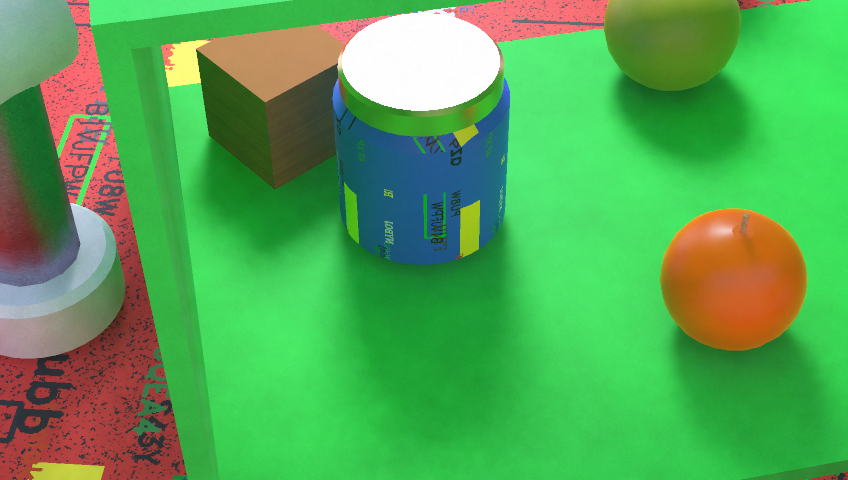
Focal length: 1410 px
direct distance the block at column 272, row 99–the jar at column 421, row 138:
9 cm
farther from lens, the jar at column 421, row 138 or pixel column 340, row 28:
pixel column 340, row 28
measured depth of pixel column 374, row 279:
67 cm
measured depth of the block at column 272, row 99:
67 cm
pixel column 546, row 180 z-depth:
71 cm
